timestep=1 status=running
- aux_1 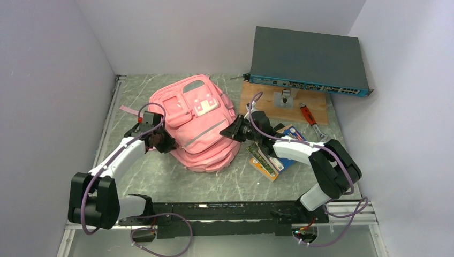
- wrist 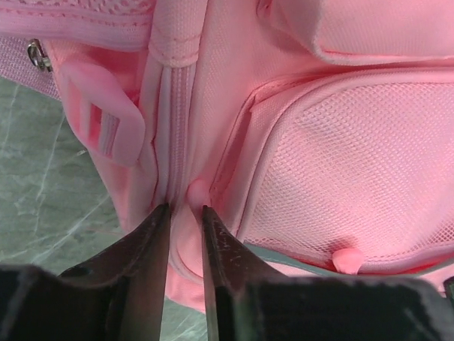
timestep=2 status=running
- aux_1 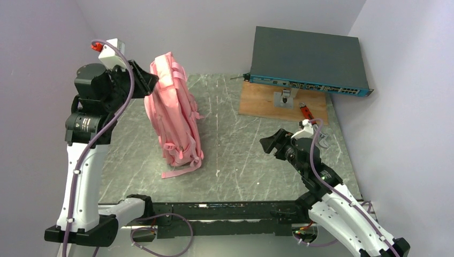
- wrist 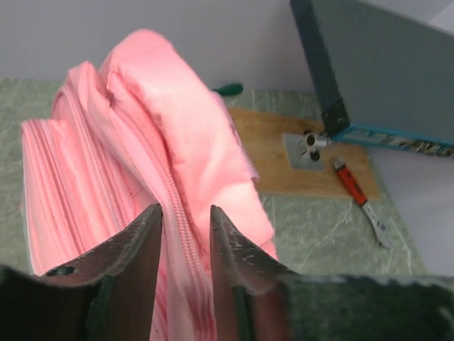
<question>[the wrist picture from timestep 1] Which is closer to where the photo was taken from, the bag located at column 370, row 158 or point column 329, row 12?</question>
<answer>Point column 329, row 12 is closest.</answer>
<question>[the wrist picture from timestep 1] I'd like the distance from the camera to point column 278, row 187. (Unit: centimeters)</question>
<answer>It's 14.7 centimetres away.</answer>
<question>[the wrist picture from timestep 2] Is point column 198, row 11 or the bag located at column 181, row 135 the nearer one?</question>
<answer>The closer one is the bag located at column 181, row 135.</answer>
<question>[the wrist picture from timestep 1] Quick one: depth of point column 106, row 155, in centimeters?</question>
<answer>I'd estimate 12.3 centimetres.</answer>
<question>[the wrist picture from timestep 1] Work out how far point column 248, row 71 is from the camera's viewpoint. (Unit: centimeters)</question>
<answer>I'd estimate 12.9 centimetres.</answer>
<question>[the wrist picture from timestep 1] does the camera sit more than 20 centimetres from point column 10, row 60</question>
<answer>no</answer>
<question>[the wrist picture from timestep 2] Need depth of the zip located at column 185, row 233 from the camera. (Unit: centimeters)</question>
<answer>It's roughly 15.5 centimetres from the lens.</answer>
